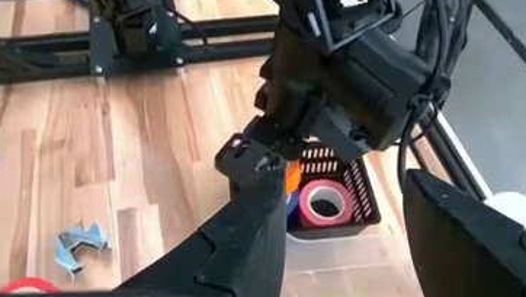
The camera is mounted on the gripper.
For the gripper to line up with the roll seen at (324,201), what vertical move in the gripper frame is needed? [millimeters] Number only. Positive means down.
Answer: 241
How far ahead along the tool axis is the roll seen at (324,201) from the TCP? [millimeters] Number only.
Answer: 377
